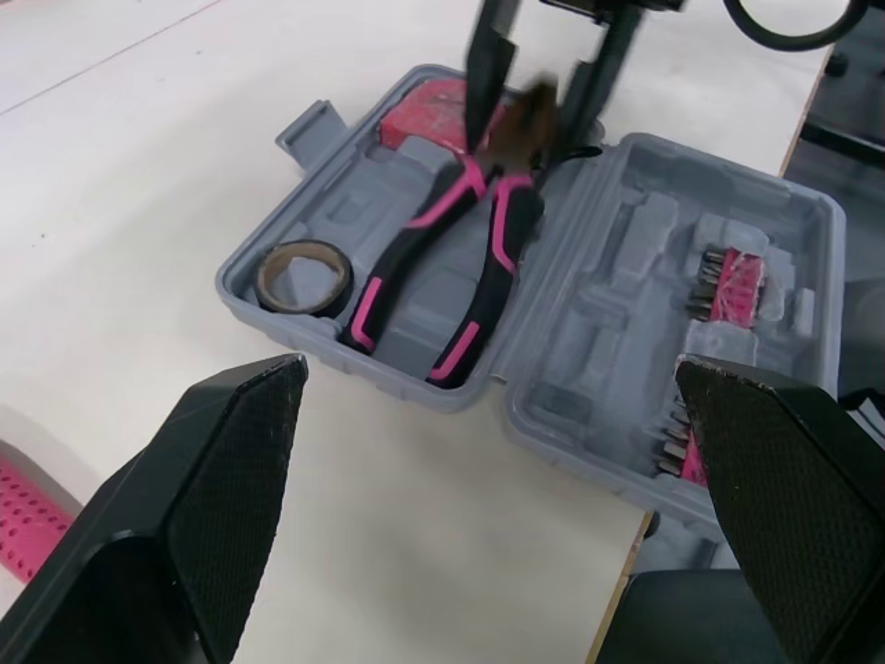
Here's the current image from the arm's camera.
object width the black tape roll: 43 mm
range the pliers near column 523, row 134 to the black tape roll near column 311, row 249: 106 mm
